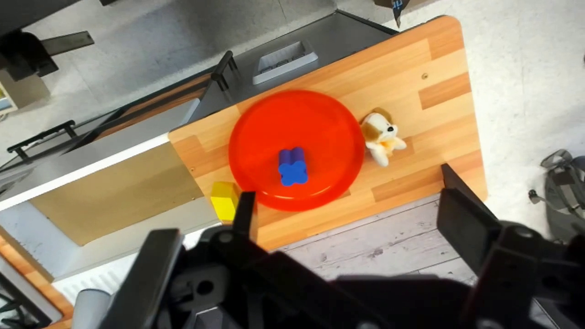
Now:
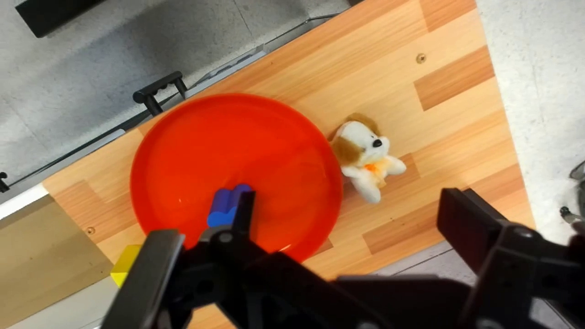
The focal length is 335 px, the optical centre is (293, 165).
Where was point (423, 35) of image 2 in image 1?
[428, 62]
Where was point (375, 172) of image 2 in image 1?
[387, 147]
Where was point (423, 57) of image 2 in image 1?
[426, 76]
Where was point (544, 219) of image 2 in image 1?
[514, 198]
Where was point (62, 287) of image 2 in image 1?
[145, 211]
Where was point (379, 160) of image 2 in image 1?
[390, 140]
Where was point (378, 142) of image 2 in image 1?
[391, 128]
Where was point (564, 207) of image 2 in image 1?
[532, 190]
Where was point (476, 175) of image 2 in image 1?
[452, 154]
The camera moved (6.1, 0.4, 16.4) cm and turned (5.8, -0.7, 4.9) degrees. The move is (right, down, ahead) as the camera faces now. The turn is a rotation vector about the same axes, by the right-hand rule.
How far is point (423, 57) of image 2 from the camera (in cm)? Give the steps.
Match in image 1: (426, 76)
Lens distortion: small
Without the rotation = (426, 76) rotated by (-5.8, 0.7, -4.9) degrees = (421, 100)
Parallax in y = 100 - 57 = 43 px
Pixels from centre = 100 - 165 = -65 px
Depth = (focal length * move down - pixels from centre * move ahead) / parallax = (335 * 0.4 - (-65) * 16.4) / 43 = (134 - (-1066)) / 43 = 1200 / 43 = 27.9 cm
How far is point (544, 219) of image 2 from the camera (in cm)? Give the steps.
Match in image 1: (514, 198)
Lens distortion: small
Without the rotation = (514, 198) rotated by (-5.8, 0.7, -4.9) degrees = (526, 213)
Parallax in x = 526 - 544 = -18 px
Pixels from centre = 526 - 293 = 233 px
Depth = (focal length * move right - pixels from centre * move ahead) / parallax = (335 * 6.1 - 233 * 16.4) / (-18) = (2043.5 - 3821.2) / (-18) = -1777.7 / (-18) = 98.8 cm
